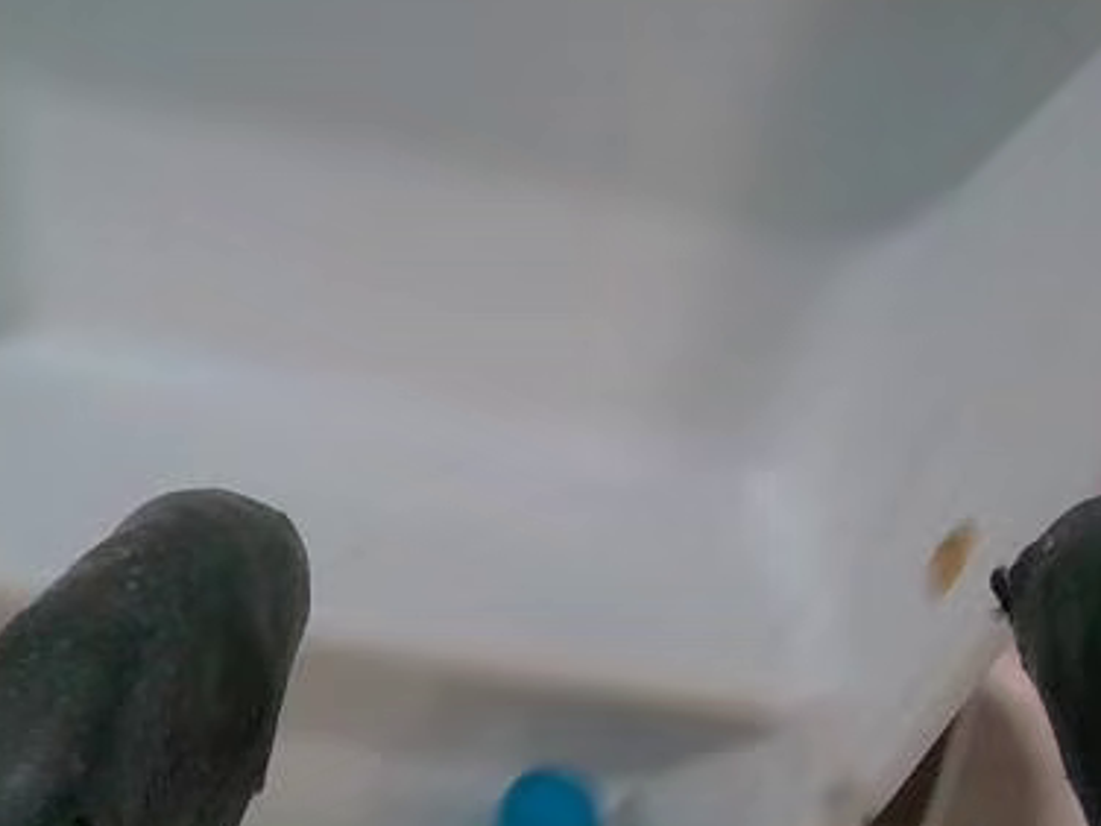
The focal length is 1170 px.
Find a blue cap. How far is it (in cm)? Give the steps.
Position in the image: (551, 812)
Endpoints: (499, 820), (598, 820)
Size in the image = 598 - 499 = 99 px
True size ≈ 2.7 cm
Depth = focal length × true size / size in the image = 1170 × 2.7 / 99 = 31.9 cm
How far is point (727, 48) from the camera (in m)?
0.201
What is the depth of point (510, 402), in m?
0.254
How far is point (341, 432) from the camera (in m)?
0.247
